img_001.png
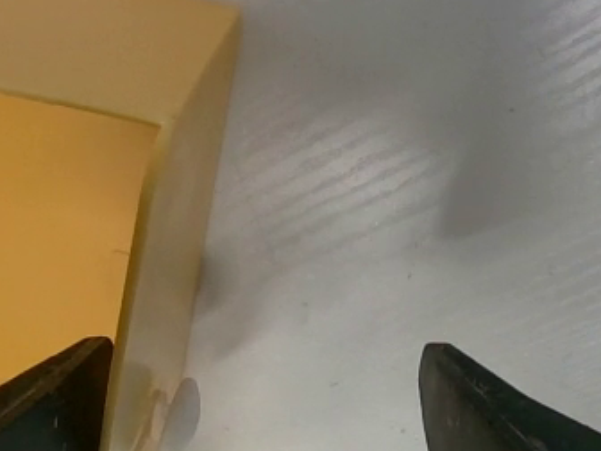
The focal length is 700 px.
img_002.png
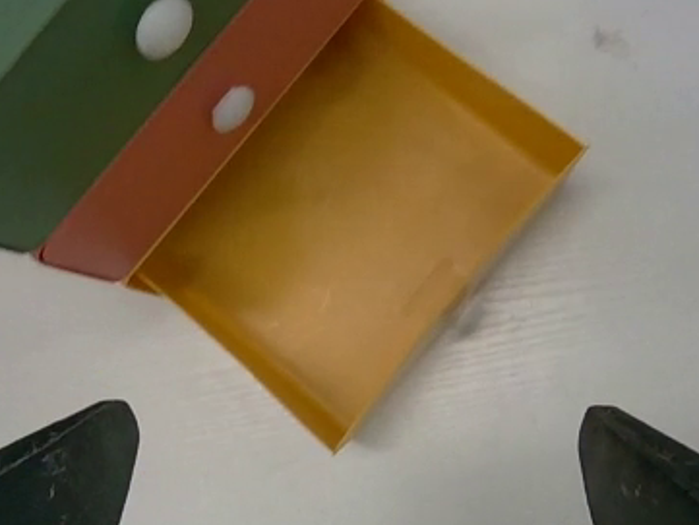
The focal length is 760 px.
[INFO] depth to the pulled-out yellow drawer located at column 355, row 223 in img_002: 41.5 cm
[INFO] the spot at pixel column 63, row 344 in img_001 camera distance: 20.1 cm
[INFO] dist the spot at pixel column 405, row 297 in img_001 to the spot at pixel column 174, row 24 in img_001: 8.7 cm
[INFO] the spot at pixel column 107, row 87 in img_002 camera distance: 25.5 cm
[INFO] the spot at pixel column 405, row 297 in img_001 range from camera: 17.6 cm
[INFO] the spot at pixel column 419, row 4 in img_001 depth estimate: 13.7 cm
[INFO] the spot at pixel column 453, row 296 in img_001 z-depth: 17.3 cm
